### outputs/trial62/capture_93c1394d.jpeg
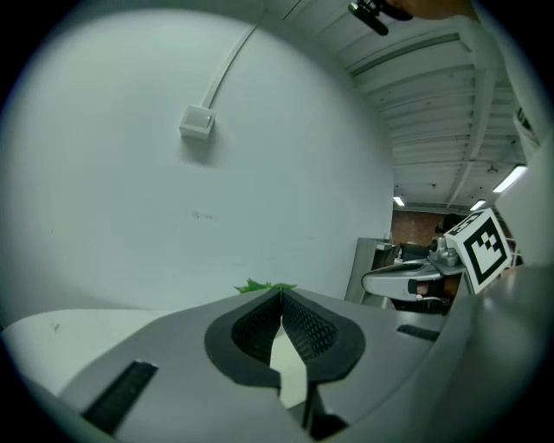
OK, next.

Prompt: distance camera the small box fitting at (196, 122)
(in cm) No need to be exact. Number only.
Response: 28

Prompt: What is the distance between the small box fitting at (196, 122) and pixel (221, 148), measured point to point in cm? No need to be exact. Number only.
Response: 11

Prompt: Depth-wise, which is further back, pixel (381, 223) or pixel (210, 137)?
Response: pixel (381, 223)

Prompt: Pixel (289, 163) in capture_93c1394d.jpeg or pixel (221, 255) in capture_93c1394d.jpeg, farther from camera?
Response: pixel (289, 163) in capture_93c1394d.jpeg

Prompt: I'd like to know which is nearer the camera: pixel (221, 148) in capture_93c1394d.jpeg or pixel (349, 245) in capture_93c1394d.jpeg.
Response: pixel (221, 148) in capture_93c1394d.jpeg

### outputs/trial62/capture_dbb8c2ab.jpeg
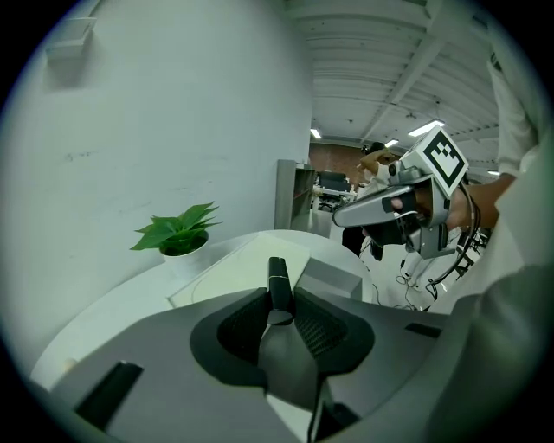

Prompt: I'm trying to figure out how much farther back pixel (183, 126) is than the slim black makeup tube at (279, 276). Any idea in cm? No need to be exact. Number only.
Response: 16

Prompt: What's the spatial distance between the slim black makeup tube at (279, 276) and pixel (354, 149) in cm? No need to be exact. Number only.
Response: 528

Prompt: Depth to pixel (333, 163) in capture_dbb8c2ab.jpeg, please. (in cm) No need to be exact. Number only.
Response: 431

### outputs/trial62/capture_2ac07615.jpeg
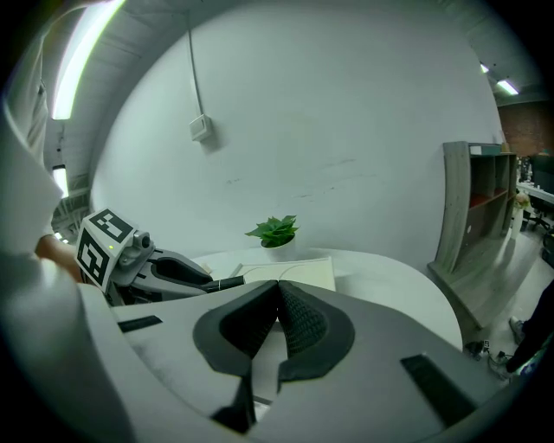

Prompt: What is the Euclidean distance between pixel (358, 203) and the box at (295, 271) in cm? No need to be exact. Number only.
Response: 37

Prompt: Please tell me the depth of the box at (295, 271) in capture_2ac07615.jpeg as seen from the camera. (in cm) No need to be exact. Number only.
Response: 27

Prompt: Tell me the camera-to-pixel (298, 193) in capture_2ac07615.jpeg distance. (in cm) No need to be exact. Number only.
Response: 49

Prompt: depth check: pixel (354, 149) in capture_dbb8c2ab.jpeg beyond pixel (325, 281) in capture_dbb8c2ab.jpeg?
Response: yep

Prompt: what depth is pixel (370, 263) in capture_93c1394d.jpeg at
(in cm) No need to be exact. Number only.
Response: 75

